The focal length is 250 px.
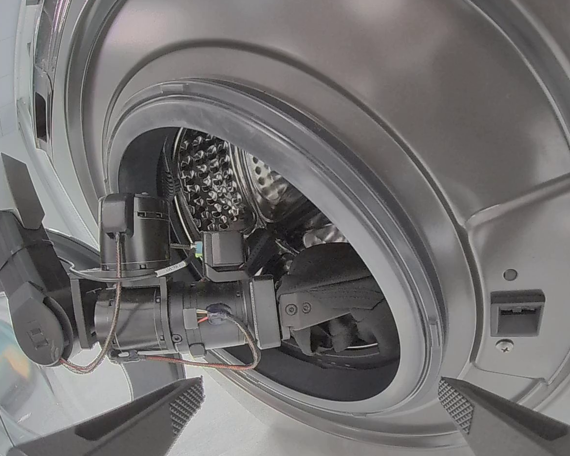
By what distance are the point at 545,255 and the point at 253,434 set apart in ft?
2.222

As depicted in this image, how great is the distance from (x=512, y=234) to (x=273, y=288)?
145 millimetres

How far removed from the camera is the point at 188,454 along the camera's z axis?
49.8 centimetres

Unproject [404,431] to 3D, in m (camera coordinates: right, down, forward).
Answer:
(0.116, 0.203, 0.188)

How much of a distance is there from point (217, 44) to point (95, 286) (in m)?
0.180

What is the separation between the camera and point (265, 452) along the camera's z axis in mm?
437

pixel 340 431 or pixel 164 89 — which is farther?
pixel 340 431

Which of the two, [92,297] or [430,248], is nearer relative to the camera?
[430,248]

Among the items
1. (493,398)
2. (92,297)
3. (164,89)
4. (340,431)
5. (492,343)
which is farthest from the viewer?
(340,431)

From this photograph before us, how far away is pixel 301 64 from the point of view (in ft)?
0.253

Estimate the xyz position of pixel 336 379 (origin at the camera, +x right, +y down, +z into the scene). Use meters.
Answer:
(0.054, 0.165, 0.243)

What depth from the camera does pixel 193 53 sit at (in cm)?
9.8

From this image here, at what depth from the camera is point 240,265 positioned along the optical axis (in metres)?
0.209

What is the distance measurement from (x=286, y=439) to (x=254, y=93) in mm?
628

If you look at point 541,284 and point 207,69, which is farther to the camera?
point 207,69

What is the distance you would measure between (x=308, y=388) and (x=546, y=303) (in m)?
0.253

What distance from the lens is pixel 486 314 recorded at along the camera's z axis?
82 mm

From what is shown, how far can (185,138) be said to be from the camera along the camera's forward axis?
27.2cm

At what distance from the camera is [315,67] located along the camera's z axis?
0.247 ft

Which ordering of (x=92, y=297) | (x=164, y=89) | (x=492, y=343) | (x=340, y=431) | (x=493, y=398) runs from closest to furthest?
(x=493, y=398), (x=492, y=343), (x=164, y=89), (x=92, y=297), (x=340, y=431)

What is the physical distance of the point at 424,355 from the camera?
0.353 ft

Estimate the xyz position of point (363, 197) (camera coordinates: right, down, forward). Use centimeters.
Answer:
(2.7, -1.1, 8.4)

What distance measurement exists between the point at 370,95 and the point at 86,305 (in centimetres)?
21.1
